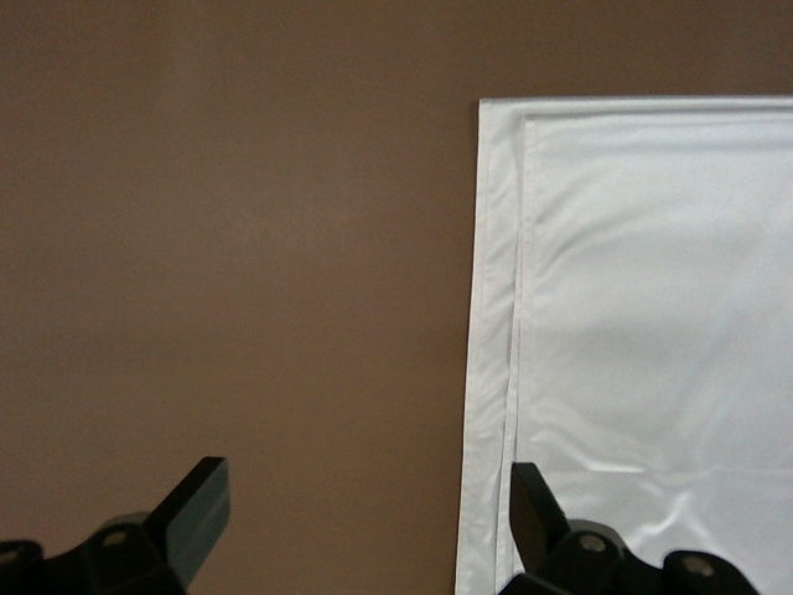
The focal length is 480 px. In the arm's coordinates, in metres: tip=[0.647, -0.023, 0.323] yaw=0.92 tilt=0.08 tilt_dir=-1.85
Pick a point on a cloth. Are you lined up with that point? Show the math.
Cloth: pixel (632, 335)
Spot straight below the gripper: (413, 327)
Gap right in the image: about 0.215 m
Gap up in the image: about -0.008 m
Image right, in the arm's axes = (cos(yaw), sin(yaw)) = (cos(0.92), sin(0.92)) = (0.606, 0.796)
Image up, in the arm's axes = (-sin(yaw), cos(yaw)) = (-0.796, 0.606)
Move = gap right * image right + gap up * image up = 0.215 * (0.606, 0.796) + (-0.008) * (-0.796, 0.606) = (0.137, 0.166) m
New position = tip + move = (0.647, -0.023) + (0.137, 0.166) = (0.784, 0.143) m
Distance to move = sqrt(0.137^2 + 0.166^2) = 0.215 m
Lined up (within 0.02 m)? 0.215 >= 0.02, so no
